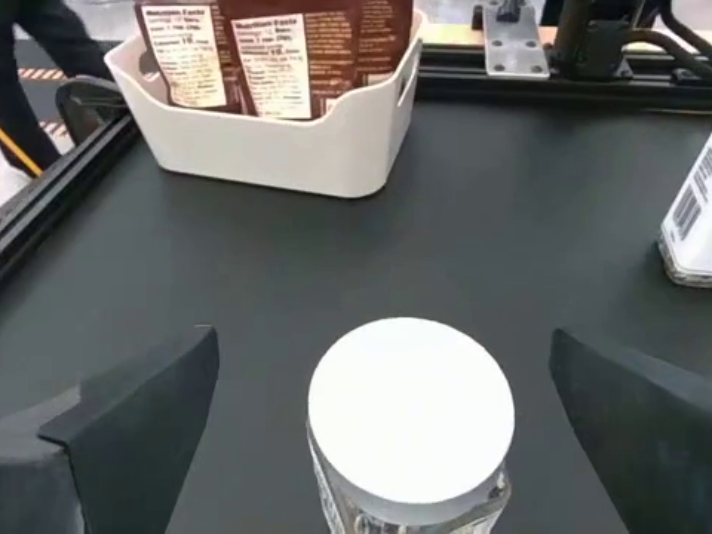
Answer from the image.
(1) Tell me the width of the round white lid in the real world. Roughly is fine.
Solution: Roughly 43 millimetres.
